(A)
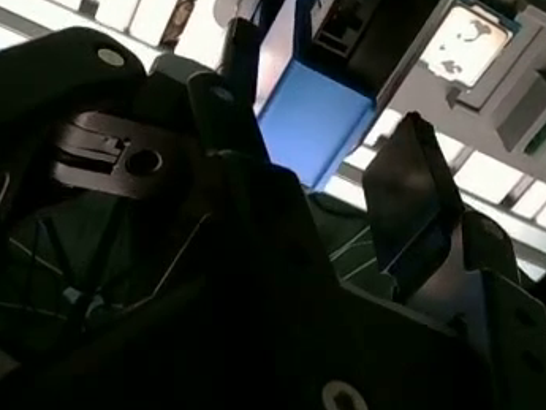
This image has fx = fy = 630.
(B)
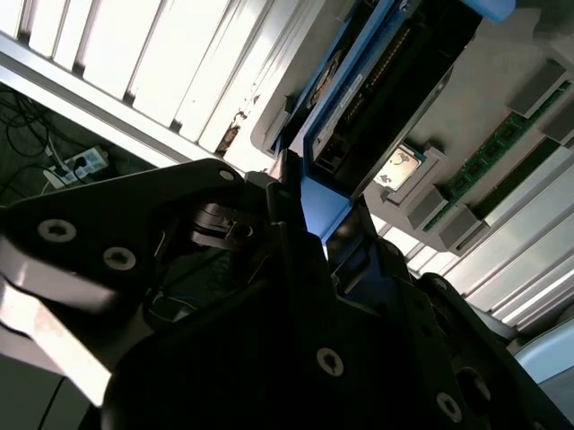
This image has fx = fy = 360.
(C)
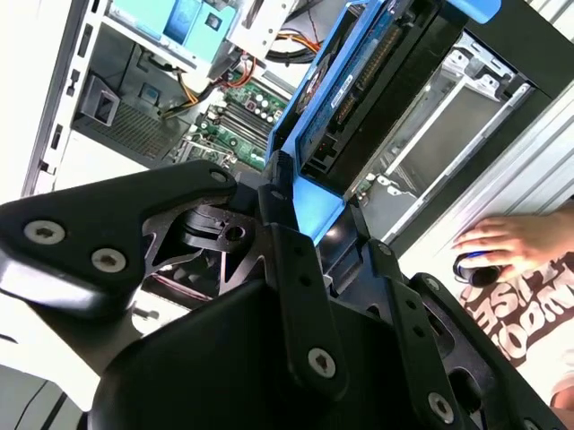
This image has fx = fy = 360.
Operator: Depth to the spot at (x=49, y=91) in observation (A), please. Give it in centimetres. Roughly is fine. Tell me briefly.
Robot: Maybe 9 centimetres.
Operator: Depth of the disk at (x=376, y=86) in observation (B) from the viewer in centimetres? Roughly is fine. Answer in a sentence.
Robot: The depth is 13 centimetres.
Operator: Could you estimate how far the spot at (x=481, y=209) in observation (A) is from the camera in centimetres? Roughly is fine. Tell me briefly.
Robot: Roughly 34 centimetres from the viewpoint.
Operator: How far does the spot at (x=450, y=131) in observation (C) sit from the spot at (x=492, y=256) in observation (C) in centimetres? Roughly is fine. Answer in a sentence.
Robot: They're about 23 centimetres apart.
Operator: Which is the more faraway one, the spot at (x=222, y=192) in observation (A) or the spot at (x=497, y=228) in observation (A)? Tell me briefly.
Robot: The spot at (x=497, y=228) in observation (A).
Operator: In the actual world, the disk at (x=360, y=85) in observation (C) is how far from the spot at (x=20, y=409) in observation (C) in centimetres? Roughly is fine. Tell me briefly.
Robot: Best guess: 155 centimetres.
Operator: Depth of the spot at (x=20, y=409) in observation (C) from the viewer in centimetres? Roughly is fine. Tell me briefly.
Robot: 117 centimetres or so.
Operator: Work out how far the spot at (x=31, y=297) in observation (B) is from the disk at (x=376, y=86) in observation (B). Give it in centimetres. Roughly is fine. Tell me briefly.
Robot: Somewhere around 12 centimetres.
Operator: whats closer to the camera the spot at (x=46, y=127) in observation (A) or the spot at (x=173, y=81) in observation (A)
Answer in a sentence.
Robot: That's the spot at (x=46, y=127) in observation (A).
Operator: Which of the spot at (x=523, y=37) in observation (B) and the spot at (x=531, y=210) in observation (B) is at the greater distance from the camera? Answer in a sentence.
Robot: The spot at (x=531, y=210) in observation (B) is the more distant one.
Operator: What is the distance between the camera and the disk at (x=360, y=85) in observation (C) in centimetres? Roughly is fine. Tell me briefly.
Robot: Estimated at 13 centimetres.
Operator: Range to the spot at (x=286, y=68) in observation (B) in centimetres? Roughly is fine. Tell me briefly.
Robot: Roughly 26 centimetres.
